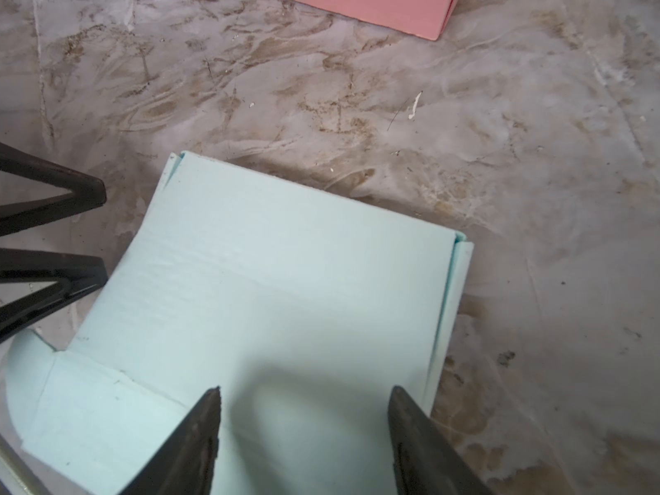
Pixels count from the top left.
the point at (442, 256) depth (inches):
4.8
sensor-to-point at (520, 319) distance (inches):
6.1
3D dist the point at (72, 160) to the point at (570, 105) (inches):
13.4
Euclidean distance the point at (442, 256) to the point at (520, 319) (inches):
2.7
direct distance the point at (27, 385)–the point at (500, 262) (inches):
9.2
